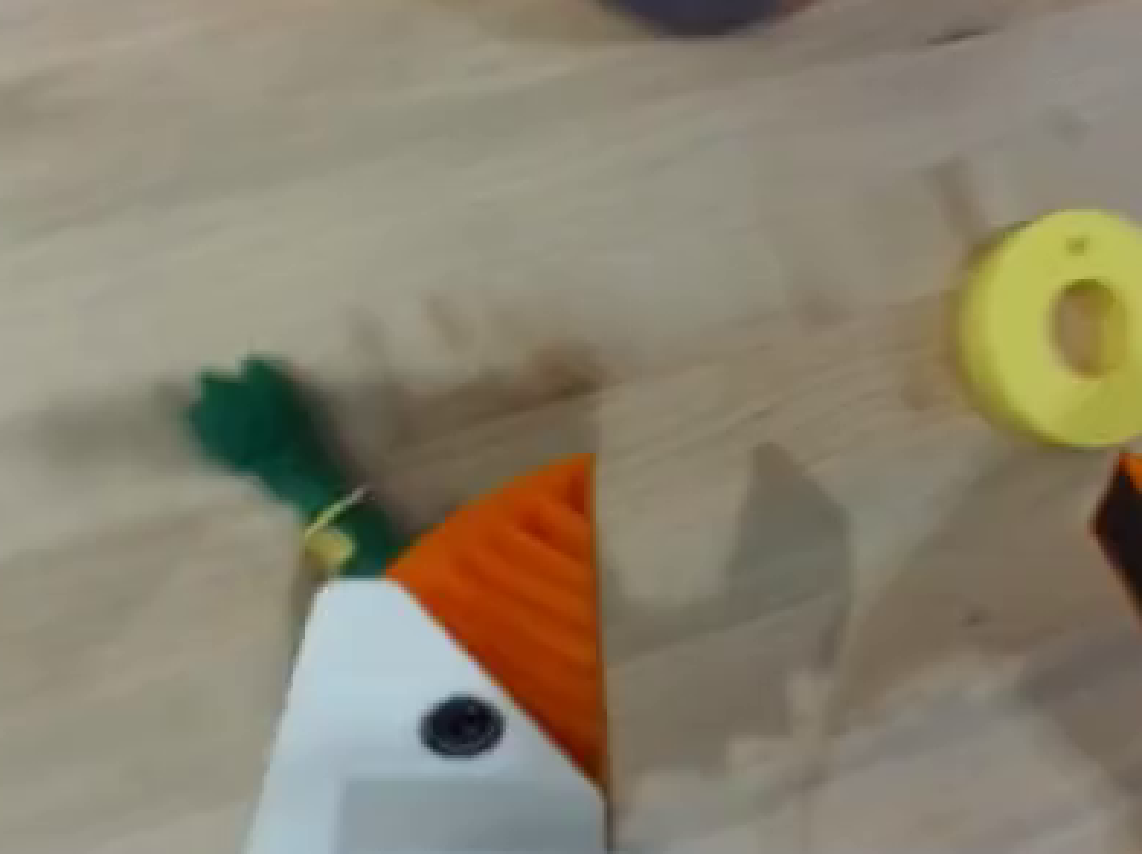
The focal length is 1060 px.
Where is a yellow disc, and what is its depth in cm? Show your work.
Position in the image: (1088, 411)
Opposite edges: (1078, 210), (1078, 445)
Size in pixels = 445 - 210 = 235 px
Real size ≈ 9.0 cm
Depth = focal length * real size / size in pixels = 1060 * 9.0 / 235 = 40.6 cm
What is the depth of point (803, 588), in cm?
38.3
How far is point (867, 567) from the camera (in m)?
0.39
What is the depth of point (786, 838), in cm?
36.9
